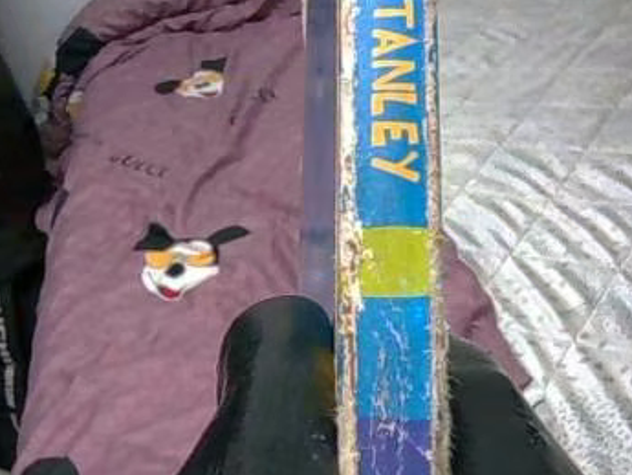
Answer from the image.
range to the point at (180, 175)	0.933 meters
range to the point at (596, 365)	0.558 meters
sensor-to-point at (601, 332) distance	0.586 meters
